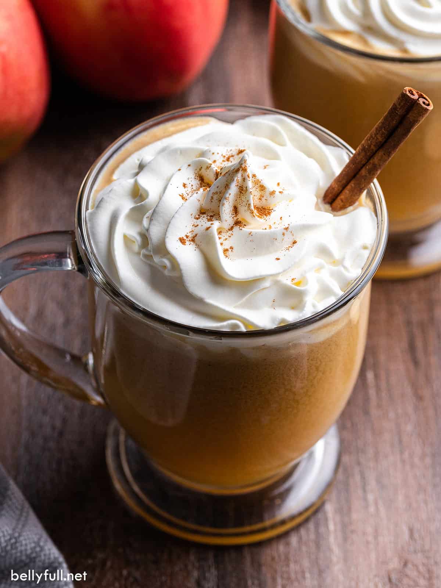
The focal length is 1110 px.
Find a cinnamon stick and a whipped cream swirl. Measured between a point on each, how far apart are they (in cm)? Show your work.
Cinnamon stick: at (377, 149), depth ≈ 30.5 cm
Whipped cream swirl: at (230, 225), depth ≈ 30.0 cm
Offset in the image plane ≈ 4.6 cm
Depth offset = 30.5 - 30.0 = 0.5 cm
Distance = sqrt(offset in the image plane^2 + depth offset^2) = sqrt(4.6^2 + 0.5^2) = 4.6 cm
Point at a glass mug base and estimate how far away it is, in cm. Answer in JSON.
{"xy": [222, 505], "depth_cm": 37.0}
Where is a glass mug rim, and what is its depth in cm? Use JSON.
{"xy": [202, 332], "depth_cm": 27.8}
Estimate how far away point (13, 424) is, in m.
0.386
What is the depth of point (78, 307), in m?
0.420
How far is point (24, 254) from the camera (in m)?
0.312
